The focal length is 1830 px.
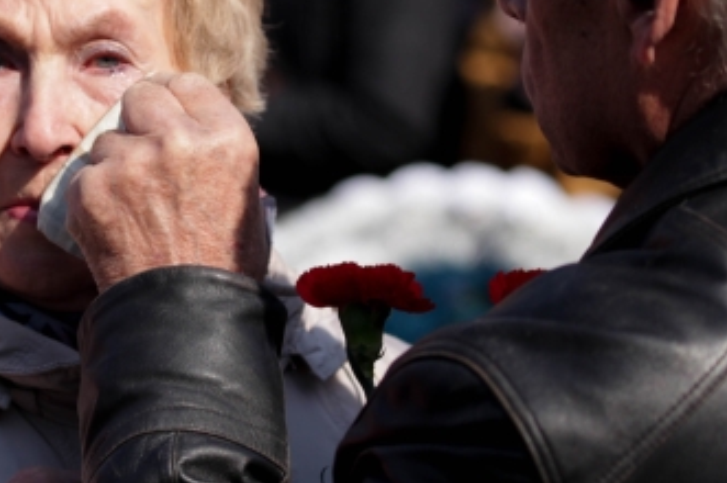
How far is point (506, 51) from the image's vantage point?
5616mm

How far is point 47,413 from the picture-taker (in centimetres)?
218

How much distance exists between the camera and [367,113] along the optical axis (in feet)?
16.9

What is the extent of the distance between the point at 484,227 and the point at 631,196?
2.83 metres

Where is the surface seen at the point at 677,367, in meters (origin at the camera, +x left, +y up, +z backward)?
(-0.25, -0.10, -1.47)

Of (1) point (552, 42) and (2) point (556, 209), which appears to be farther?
(2) point (556, 209)

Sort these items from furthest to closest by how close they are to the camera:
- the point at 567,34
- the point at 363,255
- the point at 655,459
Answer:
the point at 363,255 → the point at 567,34 → the point at 655,459

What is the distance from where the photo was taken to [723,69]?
164 centimetres

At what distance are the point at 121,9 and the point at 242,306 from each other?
0.65 meters

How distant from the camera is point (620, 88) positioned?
1.71 metres

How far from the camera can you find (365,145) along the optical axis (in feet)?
17.0

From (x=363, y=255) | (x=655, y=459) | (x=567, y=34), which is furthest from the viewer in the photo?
(x=363, y=255)

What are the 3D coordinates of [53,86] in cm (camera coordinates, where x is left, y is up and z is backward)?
(38, 19, -225)

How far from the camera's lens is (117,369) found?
1.73 metres

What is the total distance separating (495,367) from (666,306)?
0.15 metres

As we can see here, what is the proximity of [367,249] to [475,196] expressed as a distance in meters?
0.30

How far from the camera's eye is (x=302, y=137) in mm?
5154

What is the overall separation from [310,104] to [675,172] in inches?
141

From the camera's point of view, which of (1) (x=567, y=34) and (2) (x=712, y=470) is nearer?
(2) (x=712, y=470)

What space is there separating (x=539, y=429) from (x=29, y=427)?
88 cm

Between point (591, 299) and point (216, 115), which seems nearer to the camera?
point (591, 299)

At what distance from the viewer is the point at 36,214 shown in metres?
2.22

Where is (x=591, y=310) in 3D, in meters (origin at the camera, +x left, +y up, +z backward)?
(-0.19, -0.06, -1.52)
